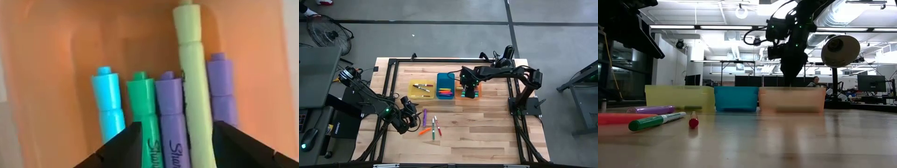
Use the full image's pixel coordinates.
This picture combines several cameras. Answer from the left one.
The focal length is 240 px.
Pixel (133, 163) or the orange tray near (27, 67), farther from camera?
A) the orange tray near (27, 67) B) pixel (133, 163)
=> A)
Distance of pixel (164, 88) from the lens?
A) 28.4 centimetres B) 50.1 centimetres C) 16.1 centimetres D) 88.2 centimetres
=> C)
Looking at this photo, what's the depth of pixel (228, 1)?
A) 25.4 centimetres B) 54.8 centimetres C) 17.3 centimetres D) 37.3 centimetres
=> C)
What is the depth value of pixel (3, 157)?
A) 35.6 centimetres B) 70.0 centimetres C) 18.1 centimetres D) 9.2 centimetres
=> C)
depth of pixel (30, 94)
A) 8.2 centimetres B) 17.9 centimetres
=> B)
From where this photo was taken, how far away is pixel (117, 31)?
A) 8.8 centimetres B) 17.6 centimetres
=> B)
